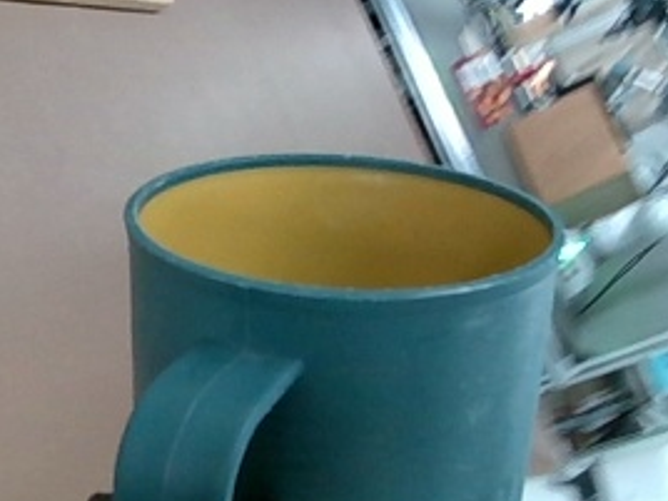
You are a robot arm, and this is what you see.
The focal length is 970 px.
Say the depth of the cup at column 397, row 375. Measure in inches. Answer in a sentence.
The z-distance from the camera to the cup at column 397, row 375 is 5.9 inches.
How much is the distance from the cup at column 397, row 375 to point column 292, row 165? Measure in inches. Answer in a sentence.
Between the cup at column 397, row 375 and point column 292, row 165, the distance is 3.1 inches.
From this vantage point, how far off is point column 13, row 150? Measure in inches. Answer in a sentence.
The distance from the camera to point column 13, row 150 is 22.7 inches.
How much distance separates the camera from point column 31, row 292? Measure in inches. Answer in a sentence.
The distance from the camera to point column 31, row 292 is 21.3 inches.
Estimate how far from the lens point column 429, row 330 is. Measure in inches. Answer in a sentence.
Measured from the camera, point column 429, row 330 is 5.9 inches away.
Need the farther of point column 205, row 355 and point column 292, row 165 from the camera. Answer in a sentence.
Out of point column 205, row 355 and point column 292, row 165, the one further from the camera is point column 292, row 165.
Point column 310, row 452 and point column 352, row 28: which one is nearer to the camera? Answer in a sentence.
Out of point column 310, row 452 and point column 352, row 28, closest to the camera is point column 310, row 452.
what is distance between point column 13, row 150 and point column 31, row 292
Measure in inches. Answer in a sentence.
The distance from point column 13, row 150 to point column 31, row 292 is 3.8 inches.
